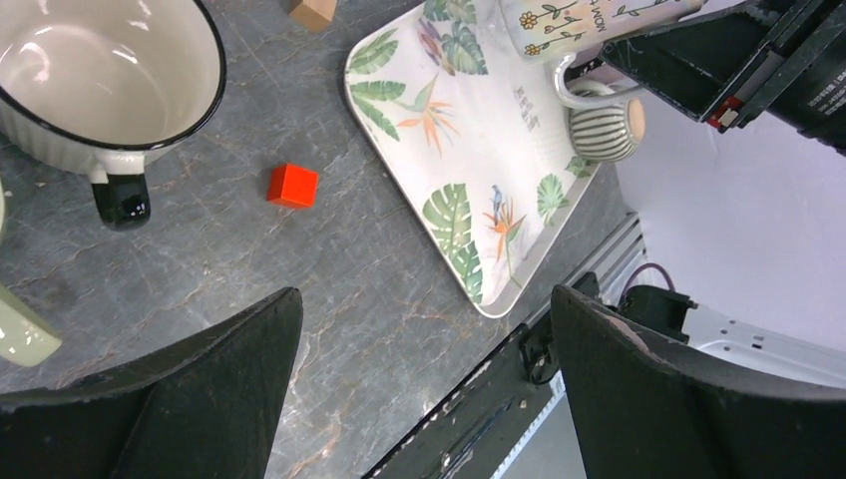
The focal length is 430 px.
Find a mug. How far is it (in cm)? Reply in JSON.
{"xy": [113, 65], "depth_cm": 24.6}
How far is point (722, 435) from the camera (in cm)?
6.1
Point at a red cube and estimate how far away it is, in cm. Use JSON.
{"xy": [291, 192], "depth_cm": 29.9}
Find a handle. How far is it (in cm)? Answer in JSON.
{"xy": [122, 197], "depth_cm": 18.3}
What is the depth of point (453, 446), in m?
0.433
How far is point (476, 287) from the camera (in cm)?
45.9
